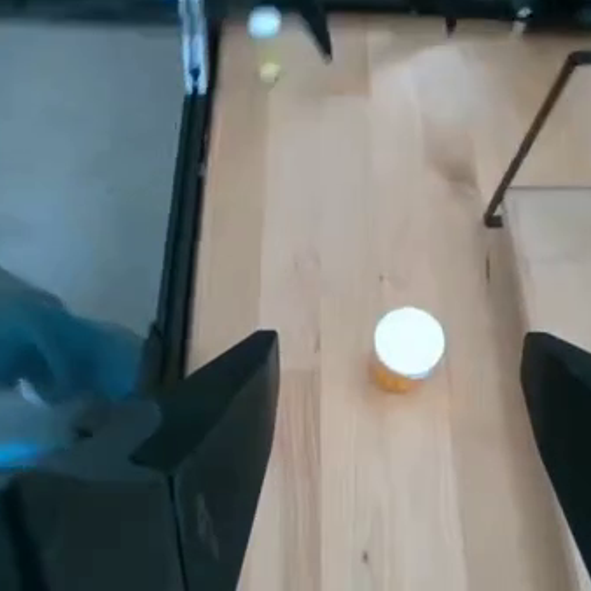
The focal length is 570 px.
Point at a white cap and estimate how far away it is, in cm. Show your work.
Location: (408, 329)
Edges: (375, 343), (443, 343)
Span in pixels = 443 − 375 = 68 px
True span ≈ 4.4 cm
Depth = focal length × true span ÷ span in pixels = 570 × 4.4 ÷ 68 = 36.9 cm
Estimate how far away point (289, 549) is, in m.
0.37
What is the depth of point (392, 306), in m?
0.45
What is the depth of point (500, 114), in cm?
54.0
